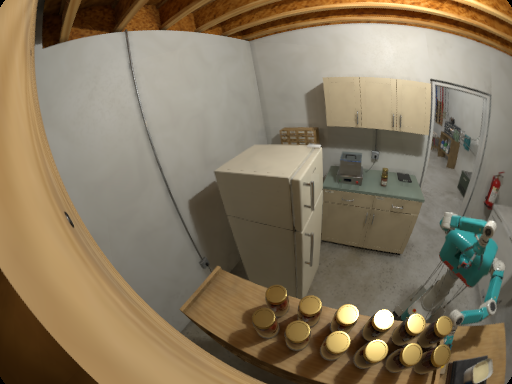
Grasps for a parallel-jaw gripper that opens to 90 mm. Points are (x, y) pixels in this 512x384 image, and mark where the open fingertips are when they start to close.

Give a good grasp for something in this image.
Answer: [[251, 325], [278, 316]]

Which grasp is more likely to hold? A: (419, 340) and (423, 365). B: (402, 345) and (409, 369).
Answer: B

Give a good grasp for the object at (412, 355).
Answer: [[402, 344], [410, 369]]

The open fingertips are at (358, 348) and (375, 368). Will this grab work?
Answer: Yes

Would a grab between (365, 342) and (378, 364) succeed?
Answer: Yes

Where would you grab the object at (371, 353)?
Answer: [[365, 342], [378, 364]]

